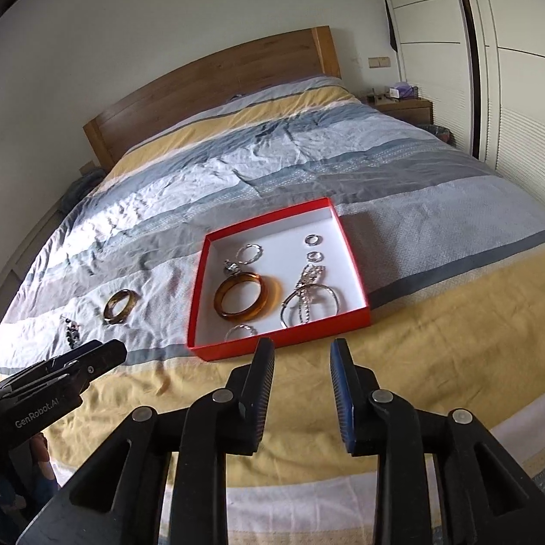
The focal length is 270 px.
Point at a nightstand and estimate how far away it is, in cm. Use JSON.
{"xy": [412, 110], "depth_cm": 133.3}
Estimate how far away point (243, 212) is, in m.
0.500
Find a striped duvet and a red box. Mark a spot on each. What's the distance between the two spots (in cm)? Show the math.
Striped duvet: pixel (496, 317), depth ≈ 23.3 cm
Red box: pixel (280, 231), depth ≈ 41.8 cm
Offset in the image plane ≈ 27.3 cm
Depth offset = 41.8 − 23.3 = 18.5 cm
Straight-line distance = √(offset in the image plane² + depth offset²) = √(27.3² + 18.5²) = 33.0 cm
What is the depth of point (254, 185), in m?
0.589
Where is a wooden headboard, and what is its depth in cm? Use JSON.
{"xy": [248, 67], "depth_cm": 129.4}
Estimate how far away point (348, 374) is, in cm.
8.9
